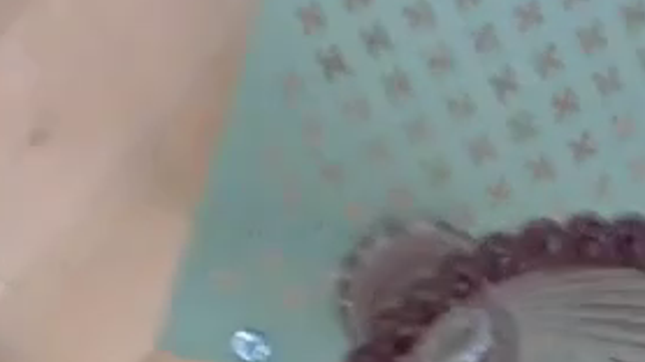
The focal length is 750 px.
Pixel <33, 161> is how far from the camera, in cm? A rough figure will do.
31 cm
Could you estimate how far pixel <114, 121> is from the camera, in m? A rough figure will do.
0.31 m
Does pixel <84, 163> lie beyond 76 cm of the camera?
No
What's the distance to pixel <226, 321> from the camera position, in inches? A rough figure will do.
7 in
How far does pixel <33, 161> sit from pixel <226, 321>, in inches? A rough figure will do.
6 in
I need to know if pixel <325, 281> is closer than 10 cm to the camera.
No
